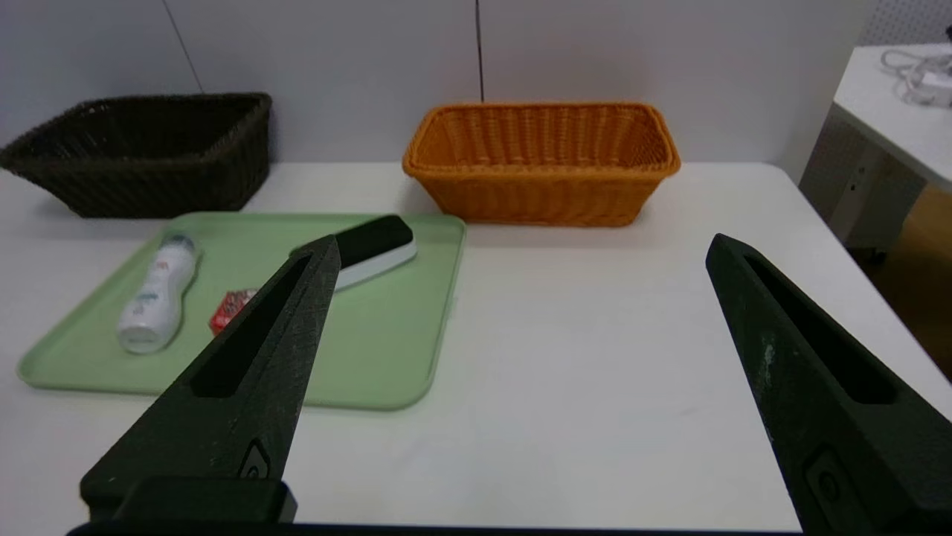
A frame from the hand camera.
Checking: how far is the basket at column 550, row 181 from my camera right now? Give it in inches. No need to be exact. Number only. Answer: 19
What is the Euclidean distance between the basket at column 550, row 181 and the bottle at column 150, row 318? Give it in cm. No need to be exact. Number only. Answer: 39
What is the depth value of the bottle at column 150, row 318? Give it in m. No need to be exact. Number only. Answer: 0.42
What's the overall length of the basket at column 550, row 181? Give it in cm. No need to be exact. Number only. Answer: 28
